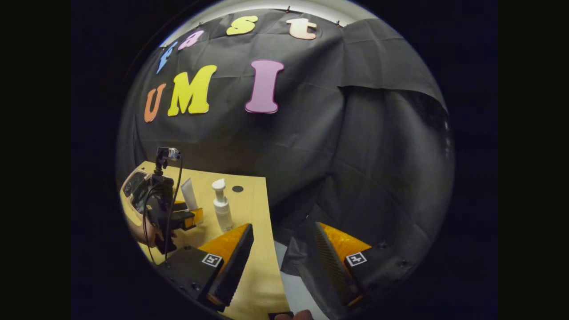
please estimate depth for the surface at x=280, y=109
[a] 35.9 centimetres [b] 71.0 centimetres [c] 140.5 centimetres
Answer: b
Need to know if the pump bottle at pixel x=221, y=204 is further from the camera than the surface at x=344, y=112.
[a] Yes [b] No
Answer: b
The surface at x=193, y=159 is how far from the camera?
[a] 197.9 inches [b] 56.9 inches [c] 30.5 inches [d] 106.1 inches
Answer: c
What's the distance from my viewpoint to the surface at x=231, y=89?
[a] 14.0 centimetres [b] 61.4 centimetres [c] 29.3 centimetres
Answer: b
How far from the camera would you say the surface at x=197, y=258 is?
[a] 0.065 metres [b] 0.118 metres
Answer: a
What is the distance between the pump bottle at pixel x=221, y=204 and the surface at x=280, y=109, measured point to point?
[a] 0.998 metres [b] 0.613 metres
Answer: b
